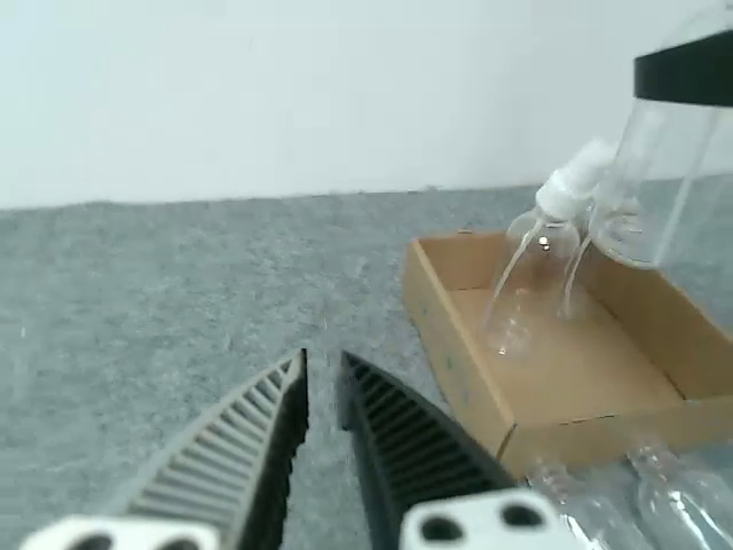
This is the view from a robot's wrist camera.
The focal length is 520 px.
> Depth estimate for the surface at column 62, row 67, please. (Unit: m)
Estimated at 0.444 m.
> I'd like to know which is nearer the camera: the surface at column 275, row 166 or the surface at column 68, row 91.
The surface at column 68, row 91 is closer.
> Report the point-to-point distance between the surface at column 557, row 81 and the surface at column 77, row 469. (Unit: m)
The distance is about 0.547 m.
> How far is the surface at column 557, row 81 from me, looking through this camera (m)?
The depth is 0.547 m.
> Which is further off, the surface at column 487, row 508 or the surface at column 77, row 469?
The surface at column 77, row 469 is farther.
